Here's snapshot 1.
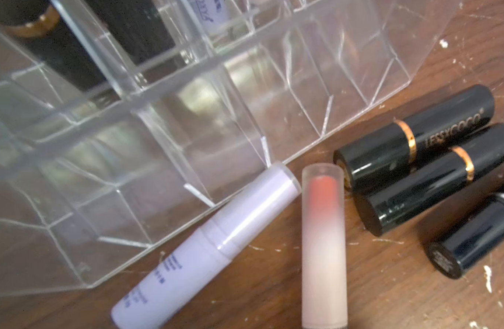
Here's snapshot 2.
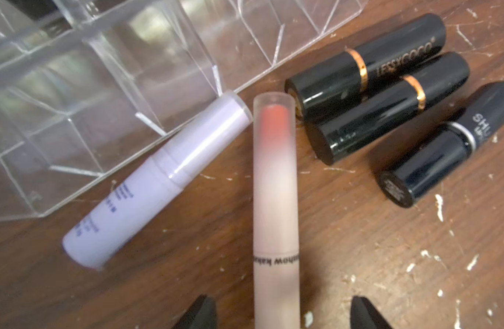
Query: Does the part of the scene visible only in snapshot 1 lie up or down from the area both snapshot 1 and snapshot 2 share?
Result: up
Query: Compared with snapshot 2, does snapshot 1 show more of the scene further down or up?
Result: up
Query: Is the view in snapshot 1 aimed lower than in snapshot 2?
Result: no
